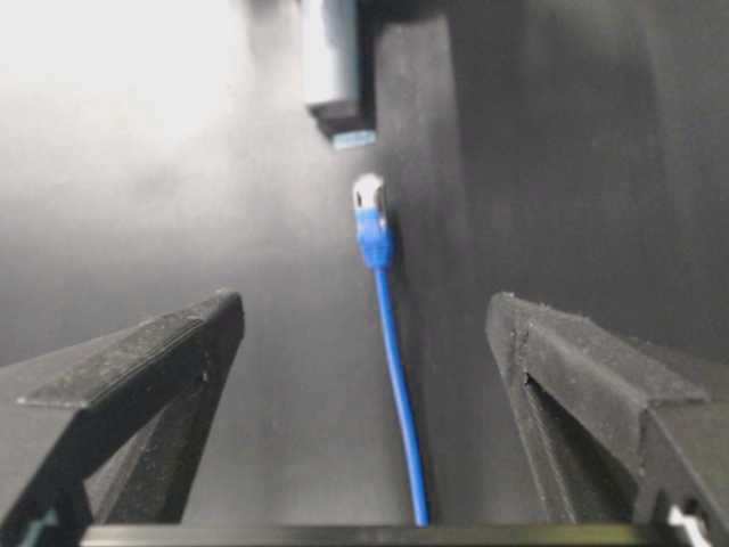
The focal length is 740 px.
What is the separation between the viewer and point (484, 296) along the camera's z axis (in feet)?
0.953

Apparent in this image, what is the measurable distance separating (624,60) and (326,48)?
12.5cm

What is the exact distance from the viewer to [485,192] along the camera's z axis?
0.983 ft

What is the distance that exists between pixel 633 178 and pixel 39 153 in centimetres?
25.7

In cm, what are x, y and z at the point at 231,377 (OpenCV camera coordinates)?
(-5.1, 3.8, 29.8)

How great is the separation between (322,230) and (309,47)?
84 millimetres

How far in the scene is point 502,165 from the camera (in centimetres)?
30.1

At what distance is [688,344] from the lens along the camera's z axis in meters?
0.276

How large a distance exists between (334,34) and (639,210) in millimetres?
148

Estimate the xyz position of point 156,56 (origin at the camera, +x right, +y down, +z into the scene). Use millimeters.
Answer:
(-92, -103, 335)

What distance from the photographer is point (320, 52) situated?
1.061 ft

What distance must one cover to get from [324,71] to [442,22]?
0.055 m

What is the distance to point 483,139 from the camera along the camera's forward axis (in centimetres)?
30.5

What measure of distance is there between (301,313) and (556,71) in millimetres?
146

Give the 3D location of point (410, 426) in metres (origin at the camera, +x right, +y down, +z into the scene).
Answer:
(0.019, 0.053, 0.277)

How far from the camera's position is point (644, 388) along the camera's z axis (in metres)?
0.097

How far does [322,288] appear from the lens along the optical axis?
11.84 inches

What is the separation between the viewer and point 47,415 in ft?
0.289
